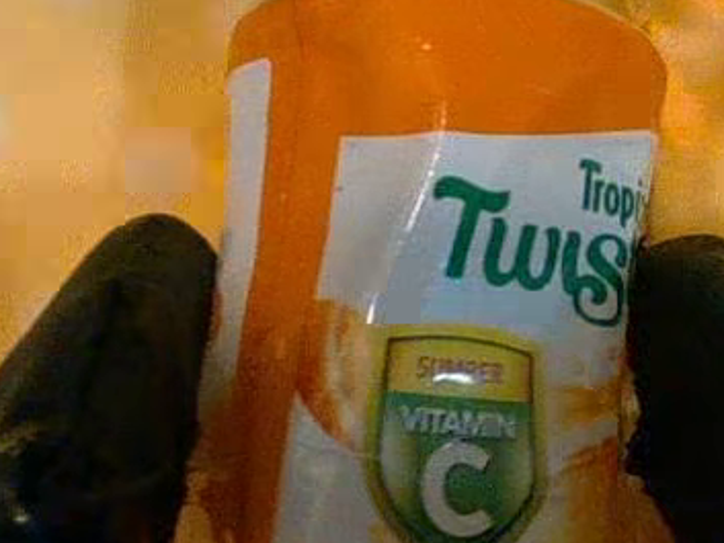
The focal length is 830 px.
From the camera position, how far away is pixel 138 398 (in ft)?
0.240

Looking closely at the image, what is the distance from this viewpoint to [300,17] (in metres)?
0.081

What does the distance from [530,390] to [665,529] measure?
0.081 ft

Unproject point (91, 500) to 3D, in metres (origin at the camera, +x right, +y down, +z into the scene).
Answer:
(-0.020, 0.017, 0.064)

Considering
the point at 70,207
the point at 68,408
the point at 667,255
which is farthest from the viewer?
the point at 70,207

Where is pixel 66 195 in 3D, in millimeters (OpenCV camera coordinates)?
(-39, -10, 108)

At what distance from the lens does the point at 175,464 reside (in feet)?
0.249

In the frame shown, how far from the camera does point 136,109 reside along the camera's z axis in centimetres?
11.1

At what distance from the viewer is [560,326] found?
8.1 cm

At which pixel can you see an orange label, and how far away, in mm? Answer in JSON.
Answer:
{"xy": [446, 378], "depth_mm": 77}

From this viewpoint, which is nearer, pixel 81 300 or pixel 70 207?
pixel 81 300

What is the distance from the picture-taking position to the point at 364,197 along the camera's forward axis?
7.7cm

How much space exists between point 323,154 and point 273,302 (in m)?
0.015

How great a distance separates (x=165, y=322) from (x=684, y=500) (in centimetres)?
5.3

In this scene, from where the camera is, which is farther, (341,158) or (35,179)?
(35,179)

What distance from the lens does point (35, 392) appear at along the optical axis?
6.8 centimetres

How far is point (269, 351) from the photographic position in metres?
0.080
